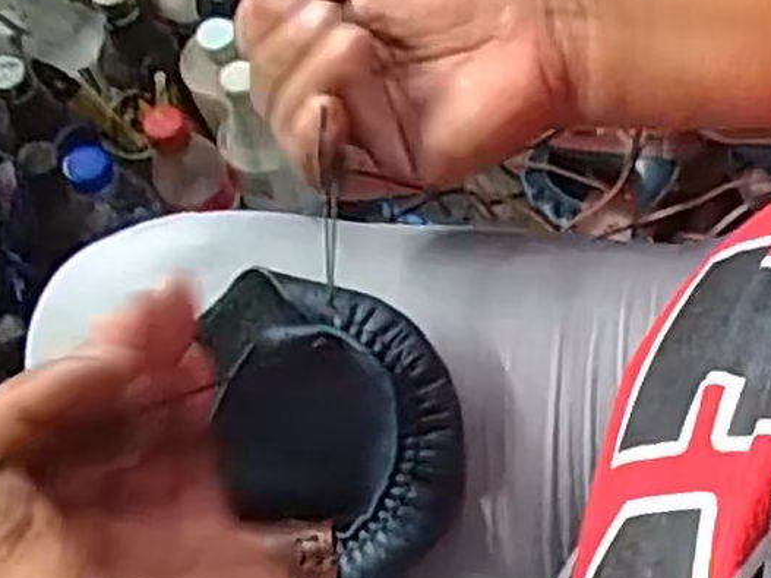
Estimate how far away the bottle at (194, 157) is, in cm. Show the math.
Opposite edges: (163, 102), (205, 211)
Actual span ~ 8.8 cm
Span in pixels = sqrt((205 - 163)**2 + (211 - 102)**2) = 117 px
Focal length ~ 990 px
Distance = focal length * actual span / span in pixels = 990 * 8.8 / 117 = 74.5 cm
